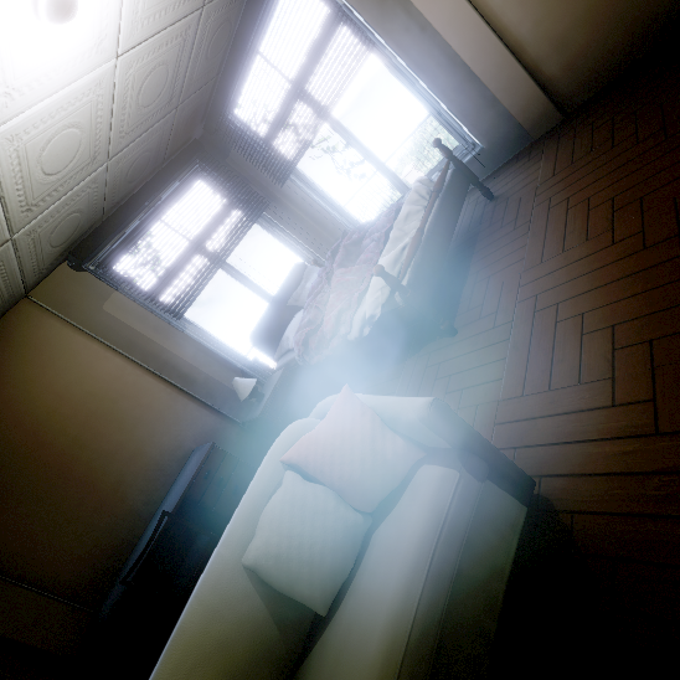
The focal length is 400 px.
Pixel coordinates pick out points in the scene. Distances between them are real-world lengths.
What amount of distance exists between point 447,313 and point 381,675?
2.41 m

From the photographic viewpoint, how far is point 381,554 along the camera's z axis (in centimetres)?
143

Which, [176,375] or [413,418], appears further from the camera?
[176,375]

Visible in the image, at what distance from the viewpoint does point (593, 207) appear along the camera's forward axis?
242 cm

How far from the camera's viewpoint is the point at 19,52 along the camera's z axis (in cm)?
182

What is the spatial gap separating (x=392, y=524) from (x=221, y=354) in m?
3.28

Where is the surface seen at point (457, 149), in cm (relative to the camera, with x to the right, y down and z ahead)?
(122, -198, 411)

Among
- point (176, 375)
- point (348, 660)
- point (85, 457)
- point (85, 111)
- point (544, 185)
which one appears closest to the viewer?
point (348, 660)

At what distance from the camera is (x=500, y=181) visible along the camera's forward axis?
12.5 feet

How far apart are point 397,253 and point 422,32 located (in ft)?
6.76

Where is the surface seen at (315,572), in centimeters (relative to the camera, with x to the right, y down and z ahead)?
(-9, 85, 146)

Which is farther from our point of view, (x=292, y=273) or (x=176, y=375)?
(x=292, y=273)

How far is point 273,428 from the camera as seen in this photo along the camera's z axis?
158 inches

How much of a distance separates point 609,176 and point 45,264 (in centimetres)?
442

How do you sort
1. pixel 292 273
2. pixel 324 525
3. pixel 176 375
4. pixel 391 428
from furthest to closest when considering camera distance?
pixel 292 273, pixel 176 375, pixel 391 428, pixel 324 525

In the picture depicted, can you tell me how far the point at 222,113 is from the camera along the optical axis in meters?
4.73

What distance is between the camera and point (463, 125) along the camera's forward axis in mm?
3847

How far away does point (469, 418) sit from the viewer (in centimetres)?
221

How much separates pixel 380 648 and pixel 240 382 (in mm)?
3030

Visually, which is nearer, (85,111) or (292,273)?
(85,111)

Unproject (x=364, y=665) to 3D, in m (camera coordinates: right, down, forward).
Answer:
(0.07, 0.99, 1.21)

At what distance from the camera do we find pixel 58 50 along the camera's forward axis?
2.02 m

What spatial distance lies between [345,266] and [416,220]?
3.70 ft
